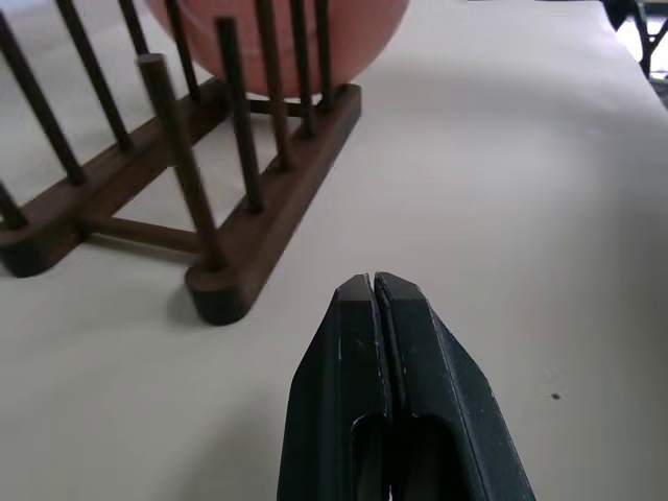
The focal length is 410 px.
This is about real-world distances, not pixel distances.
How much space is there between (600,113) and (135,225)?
13.02 inches

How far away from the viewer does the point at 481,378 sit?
0.07m

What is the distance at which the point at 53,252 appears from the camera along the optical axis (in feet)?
0.65

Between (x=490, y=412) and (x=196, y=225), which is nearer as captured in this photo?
(x=490, y=412)

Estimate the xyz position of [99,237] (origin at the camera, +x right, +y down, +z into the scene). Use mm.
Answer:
(-122, -7, 214)

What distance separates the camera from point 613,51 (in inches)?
16.06

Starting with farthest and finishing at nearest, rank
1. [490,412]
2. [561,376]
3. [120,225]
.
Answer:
[120,225] → [561,376] → [490,412]

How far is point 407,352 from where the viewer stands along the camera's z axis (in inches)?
2.64

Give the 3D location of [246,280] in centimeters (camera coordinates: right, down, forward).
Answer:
(-3.5, 1.2, 17.0)

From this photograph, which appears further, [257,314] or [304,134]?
[304,134]

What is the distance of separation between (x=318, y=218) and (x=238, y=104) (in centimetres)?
7.5

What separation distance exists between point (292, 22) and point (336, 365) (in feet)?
0.68

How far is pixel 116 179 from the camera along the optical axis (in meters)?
0.23

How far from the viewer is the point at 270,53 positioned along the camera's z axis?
0.19m

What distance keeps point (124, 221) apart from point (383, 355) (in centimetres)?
17.6

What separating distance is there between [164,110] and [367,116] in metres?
0.21

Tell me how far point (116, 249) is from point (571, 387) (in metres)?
0.21

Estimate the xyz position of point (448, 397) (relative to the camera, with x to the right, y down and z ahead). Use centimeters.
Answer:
(1.7, 2.2, 6.1)

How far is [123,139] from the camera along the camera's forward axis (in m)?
0.24

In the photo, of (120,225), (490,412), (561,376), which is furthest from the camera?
(120,225)

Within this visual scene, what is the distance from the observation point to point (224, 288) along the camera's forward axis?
161mm

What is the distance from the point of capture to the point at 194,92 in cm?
29.0

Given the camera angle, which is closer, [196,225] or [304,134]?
[196,225]
